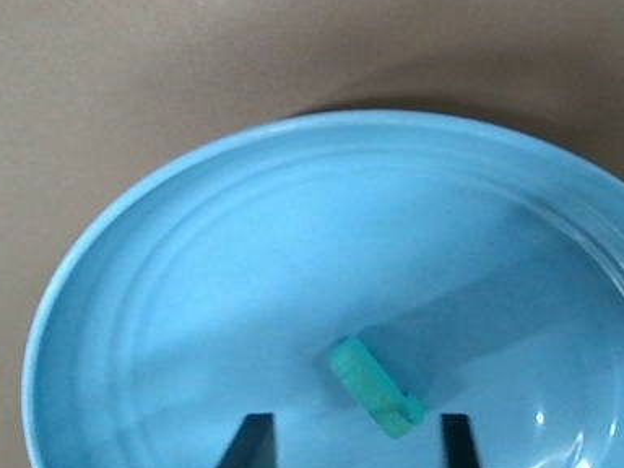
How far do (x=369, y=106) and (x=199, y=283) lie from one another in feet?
0.23

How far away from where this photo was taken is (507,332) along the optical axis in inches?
6.86

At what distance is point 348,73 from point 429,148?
0.096ft

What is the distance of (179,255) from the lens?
0.18 meters

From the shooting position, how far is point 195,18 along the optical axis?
16.1 cm

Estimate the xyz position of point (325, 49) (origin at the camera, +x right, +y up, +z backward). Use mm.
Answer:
(4, 46, -158)

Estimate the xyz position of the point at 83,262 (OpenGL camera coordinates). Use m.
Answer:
(-0.054, -0.007, -0.160)

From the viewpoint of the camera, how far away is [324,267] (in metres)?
0.18

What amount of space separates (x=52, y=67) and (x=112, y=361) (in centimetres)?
8.3

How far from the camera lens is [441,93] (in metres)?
0.16

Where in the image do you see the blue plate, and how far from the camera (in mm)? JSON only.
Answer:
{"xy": [195, 268], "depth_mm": 180}

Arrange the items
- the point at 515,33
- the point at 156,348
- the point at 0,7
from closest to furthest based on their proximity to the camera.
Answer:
the point at 515,33, the point at 0,7, the point at 156,348

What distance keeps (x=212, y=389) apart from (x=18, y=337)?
0.208 ft

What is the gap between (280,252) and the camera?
0.18 m

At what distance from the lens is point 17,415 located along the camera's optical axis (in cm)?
22.2

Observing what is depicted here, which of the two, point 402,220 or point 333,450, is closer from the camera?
point 402,220

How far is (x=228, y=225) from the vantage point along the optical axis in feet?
0.57

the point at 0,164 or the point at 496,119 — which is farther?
the point at 0,164
